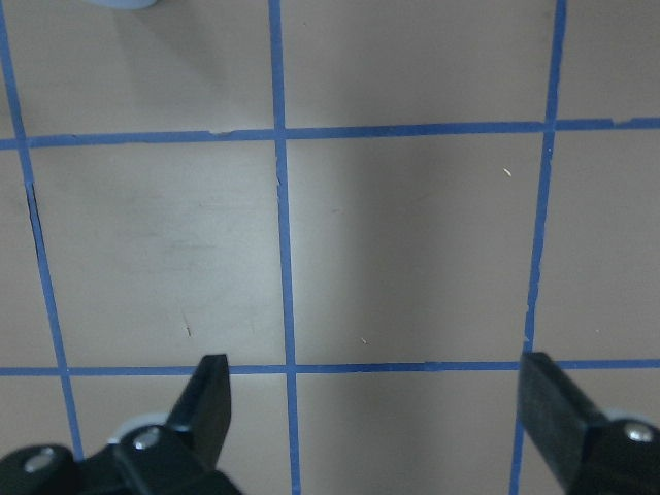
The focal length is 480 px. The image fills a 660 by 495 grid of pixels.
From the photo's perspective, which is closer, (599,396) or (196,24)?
(196,24)

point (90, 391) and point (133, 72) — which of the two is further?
point (90, 391)

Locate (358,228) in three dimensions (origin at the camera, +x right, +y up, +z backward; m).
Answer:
(0.023, 0.017, -0.456)

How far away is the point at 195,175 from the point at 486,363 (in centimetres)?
34.0

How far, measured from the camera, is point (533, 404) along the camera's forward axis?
0.128 m

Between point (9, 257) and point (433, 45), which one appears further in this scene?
point (9, 257)

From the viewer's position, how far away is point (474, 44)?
42.4cm

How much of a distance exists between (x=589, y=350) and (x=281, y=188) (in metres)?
0.346

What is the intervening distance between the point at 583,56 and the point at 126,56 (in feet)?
1.339

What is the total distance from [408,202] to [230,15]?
0.755 feet

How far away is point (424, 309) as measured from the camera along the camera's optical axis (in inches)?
18.53

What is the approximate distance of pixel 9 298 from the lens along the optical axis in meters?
0.473

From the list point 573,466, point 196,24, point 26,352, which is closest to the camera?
point 573,466

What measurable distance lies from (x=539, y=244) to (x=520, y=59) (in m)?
0.172

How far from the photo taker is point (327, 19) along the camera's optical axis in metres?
0.418

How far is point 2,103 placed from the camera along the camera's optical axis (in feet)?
1.419

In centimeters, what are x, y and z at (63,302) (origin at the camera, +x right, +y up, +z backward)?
(-27.0, -5.6, -47.4)

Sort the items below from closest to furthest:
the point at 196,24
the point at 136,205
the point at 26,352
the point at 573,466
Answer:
the point at 573,466, the point at 196,24, the point at 136,205, the point at 26,352

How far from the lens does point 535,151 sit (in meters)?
0.441

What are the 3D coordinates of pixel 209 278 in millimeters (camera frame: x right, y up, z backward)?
(-122, -32, -467)

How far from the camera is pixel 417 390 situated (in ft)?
1.598

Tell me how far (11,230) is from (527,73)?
0.505m

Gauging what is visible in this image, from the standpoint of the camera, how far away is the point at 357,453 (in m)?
0.502
